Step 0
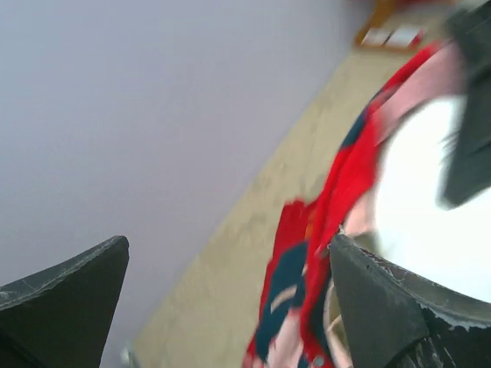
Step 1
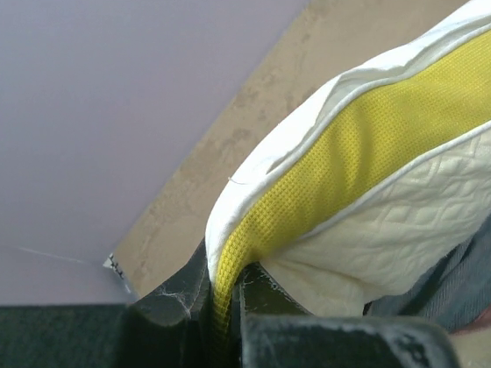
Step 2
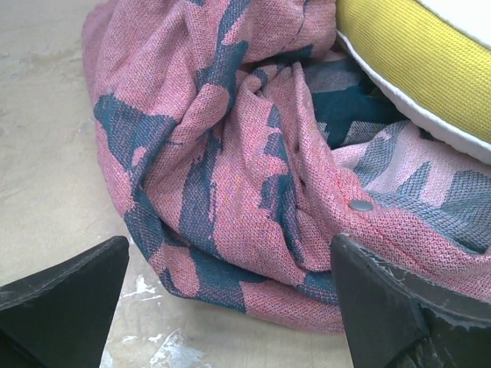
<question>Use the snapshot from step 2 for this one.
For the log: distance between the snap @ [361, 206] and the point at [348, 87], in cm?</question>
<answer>11.9 cm</answer>
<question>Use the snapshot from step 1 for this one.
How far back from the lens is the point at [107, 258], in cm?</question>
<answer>Estimated at 86.5 cm.</answer>
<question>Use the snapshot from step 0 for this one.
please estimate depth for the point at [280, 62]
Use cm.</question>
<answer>Its depth is about 83.8 cm.</answer>
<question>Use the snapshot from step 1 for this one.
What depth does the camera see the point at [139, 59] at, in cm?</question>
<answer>65.8 cm, roughly.</answer>
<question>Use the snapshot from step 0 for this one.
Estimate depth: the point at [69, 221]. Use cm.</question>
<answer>Roughly 65.9 cm.</answer>
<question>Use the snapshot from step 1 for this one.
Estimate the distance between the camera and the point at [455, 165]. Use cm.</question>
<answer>It's roughly 15.7 cm from the lens.</answer>
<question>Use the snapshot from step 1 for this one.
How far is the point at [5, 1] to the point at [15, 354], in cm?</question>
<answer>63.3 cm</answer>
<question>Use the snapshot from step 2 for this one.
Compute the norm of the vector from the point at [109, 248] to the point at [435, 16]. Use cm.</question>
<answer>About 18.7 cm, straight-line.</answer>
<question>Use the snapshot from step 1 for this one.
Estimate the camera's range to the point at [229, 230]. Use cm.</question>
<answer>10.7 cm from the camera.</answer>
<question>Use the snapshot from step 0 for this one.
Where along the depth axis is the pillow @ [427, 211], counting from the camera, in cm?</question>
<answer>I'd say 23.1 cm.</answer>
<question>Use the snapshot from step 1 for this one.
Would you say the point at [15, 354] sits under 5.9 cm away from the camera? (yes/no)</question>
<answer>Yes.</answer>
